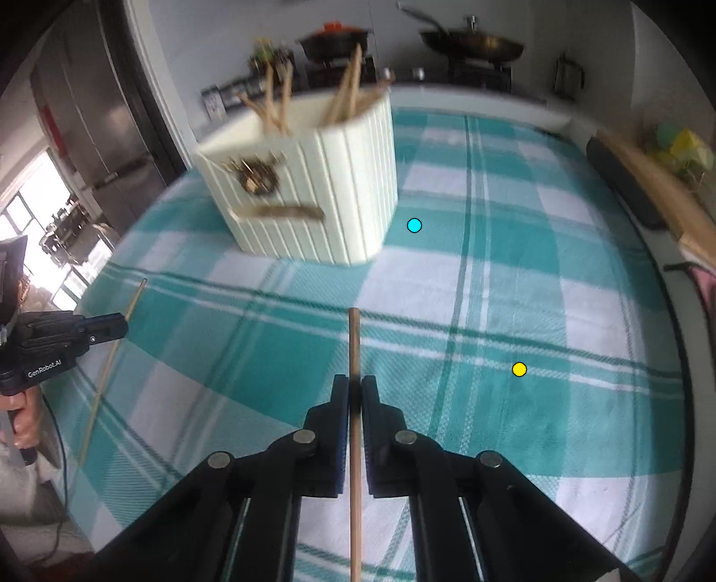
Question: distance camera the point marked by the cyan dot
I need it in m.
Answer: Its depth is about 0.264 m.

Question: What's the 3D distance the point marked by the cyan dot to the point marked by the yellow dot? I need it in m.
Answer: Close to 0.170 m.

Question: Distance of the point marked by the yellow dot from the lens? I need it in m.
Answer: Close to 0.166 m.

